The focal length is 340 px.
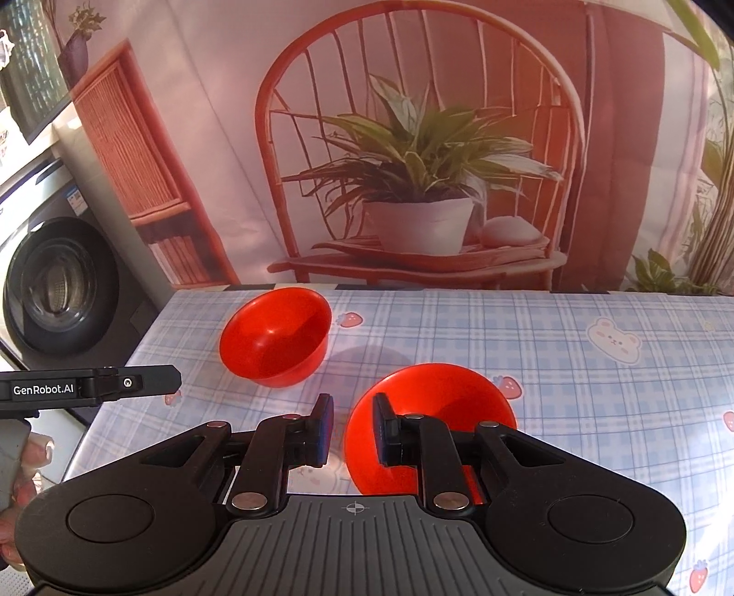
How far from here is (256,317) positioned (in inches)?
14.41

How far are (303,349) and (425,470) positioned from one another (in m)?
0.300

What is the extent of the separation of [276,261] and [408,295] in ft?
0.831

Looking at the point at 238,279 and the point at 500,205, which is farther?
the point at 238,279

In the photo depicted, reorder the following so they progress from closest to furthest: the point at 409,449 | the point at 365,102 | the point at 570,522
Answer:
the point at 570,522 < the point at 409,449 < the point at 365,102

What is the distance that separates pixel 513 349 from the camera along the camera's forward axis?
30.9 centimetres

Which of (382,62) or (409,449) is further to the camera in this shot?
(382,62)

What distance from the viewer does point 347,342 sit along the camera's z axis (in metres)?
0.364

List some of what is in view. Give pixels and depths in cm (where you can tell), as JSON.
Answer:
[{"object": "table", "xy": [573, 366], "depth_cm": 27.6}, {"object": "washing machine", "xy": [55, 275]}]

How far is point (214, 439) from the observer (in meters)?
0.080

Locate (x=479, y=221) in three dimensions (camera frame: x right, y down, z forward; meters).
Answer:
(0.169, -0.129, 0.420)

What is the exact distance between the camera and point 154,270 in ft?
4.049

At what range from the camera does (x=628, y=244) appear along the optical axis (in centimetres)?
37.7

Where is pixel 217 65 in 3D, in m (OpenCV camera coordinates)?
(-0.165, -0.312, 0.311)

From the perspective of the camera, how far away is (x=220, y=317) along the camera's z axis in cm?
44.1

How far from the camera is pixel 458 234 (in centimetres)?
43.7

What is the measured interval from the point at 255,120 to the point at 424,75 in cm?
21.3

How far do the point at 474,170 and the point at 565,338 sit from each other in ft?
0.723
